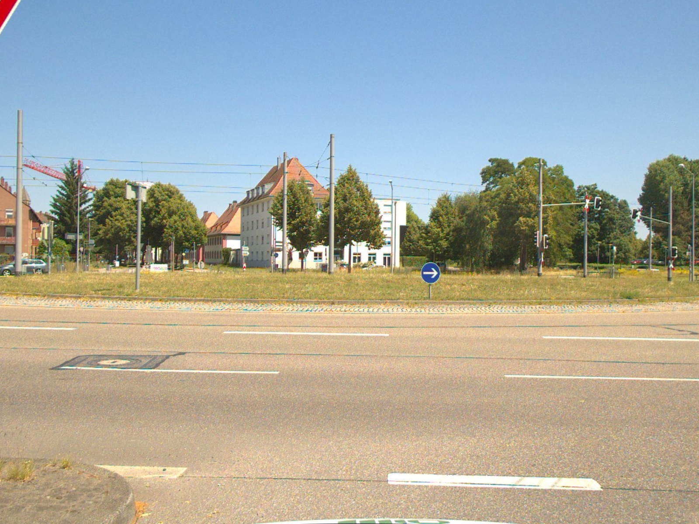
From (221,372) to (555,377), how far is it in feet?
13.9

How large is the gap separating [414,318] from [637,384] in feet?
26.5

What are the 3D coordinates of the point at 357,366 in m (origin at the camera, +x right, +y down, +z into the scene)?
(0.11, 1.34, 9.52)

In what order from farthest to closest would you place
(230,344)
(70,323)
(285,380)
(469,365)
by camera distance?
(70,323) > (230,344) > (469,365) > (285,380)

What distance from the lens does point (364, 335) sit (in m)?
13.0

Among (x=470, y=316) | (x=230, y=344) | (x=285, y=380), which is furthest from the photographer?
(x=470, y=316)

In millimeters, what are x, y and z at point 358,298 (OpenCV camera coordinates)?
(243, 975, 19825)

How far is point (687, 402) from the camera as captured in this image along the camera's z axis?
24.5 feet

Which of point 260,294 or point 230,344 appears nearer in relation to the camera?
point 230,344

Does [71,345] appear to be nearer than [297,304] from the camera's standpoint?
Yes

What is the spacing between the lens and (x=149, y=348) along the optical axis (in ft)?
36.5

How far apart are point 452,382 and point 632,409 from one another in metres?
2.11

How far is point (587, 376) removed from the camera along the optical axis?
8.81 meters

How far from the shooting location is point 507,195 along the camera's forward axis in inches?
3091

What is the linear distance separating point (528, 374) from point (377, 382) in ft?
6.75

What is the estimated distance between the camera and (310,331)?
1352cm

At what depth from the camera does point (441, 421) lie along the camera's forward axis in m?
6.60

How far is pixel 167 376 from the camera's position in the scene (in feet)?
29.0

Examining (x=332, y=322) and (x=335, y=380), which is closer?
(x=335, y=380)

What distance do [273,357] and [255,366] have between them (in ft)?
2.56

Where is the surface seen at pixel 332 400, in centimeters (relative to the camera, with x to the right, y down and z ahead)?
(-18, 139, 742)

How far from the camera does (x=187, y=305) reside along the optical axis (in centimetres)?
1829

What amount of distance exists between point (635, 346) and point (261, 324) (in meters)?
7.21
